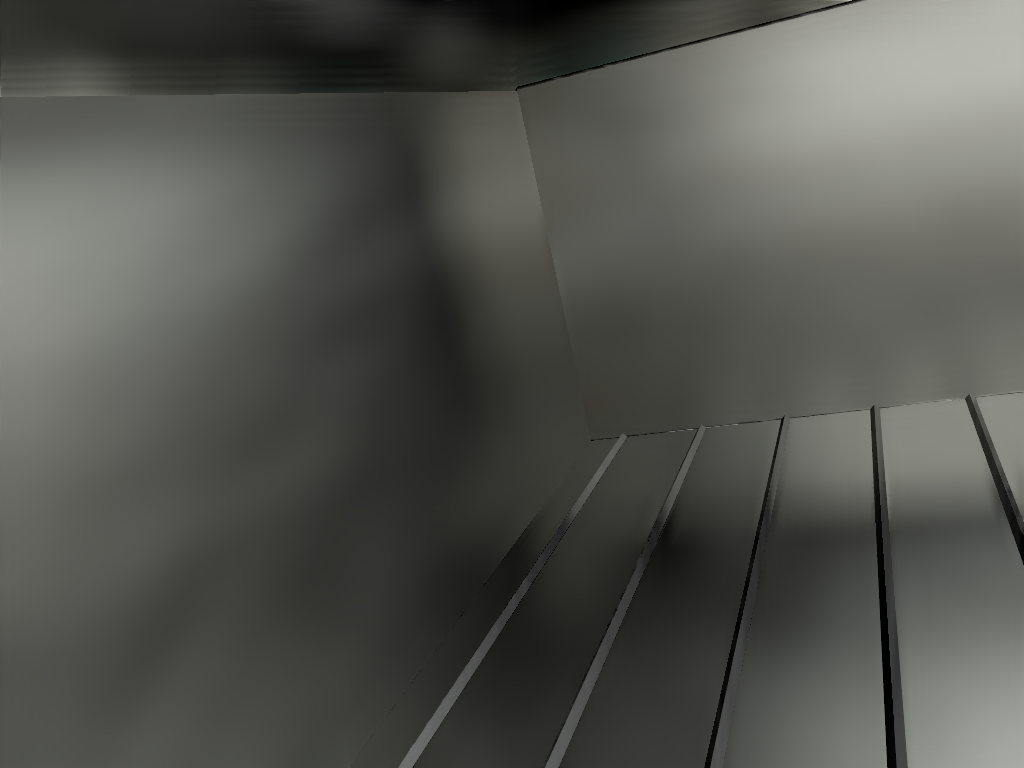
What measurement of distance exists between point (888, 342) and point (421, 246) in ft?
0.372

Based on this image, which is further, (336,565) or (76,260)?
(336,565)

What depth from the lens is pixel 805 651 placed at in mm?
133

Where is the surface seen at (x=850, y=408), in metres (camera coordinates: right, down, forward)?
(0.079, 0.006, 0.228)

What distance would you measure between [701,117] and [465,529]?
0.362 ft

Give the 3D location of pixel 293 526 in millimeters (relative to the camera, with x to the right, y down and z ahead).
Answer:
(-28, 18, 126)

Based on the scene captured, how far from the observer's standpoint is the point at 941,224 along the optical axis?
0.690 feet

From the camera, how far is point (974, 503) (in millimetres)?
166

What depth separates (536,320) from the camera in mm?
224

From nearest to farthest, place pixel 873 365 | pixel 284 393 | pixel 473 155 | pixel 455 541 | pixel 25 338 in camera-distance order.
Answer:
pixel 25 338, pixel 284 393, pixel 455 541, pixel 473 155, pixel 873 365

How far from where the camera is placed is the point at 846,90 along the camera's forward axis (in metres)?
0.209

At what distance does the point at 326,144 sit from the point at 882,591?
10.5 centimetres

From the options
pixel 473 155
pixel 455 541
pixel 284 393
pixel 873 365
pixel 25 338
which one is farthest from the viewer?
pixel 873 365

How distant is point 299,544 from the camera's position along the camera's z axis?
4.99 inches

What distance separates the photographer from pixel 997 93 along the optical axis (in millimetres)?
200

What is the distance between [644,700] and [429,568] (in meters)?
0.044

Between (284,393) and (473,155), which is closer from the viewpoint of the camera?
(284,393)

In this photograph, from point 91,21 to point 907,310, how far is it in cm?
18.5

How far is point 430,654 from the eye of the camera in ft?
0.512

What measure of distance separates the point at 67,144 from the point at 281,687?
6.7 centimetres

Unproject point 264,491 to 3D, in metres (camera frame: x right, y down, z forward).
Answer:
(-0.031, 0.013, 0.121)

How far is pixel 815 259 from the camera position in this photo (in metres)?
0.221

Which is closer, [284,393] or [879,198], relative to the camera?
[284,393]
